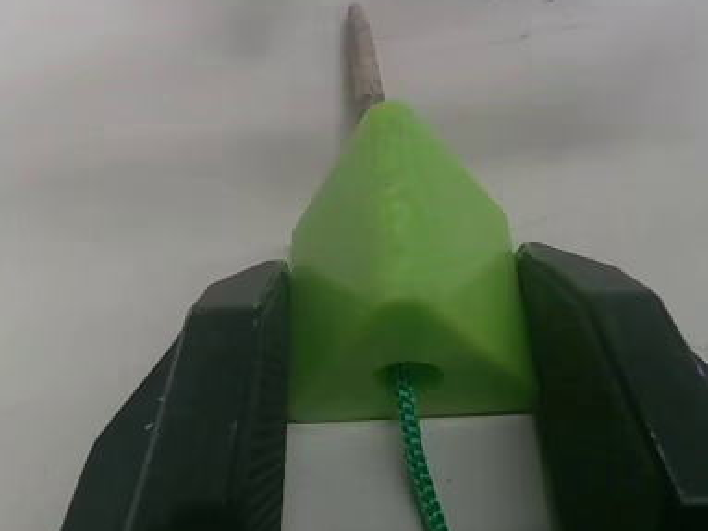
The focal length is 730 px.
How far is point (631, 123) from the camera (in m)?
0.12
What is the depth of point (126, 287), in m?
0.11
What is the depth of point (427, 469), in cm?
8.9
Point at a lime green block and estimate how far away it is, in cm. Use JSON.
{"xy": [403, 269], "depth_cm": 8.0}
